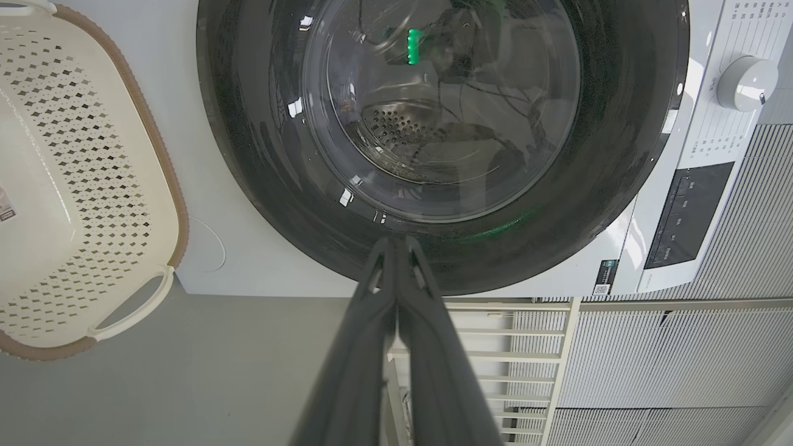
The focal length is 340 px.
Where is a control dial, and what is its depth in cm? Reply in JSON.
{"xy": [747, 84], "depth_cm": 30.8}
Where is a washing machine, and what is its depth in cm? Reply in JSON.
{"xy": [482, 96], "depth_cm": 37.3}
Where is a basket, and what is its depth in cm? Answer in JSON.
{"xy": [75, 230], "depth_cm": 38.9}
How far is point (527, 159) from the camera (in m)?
0.374
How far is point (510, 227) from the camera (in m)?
0.382
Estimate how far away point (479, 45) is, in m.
0.353
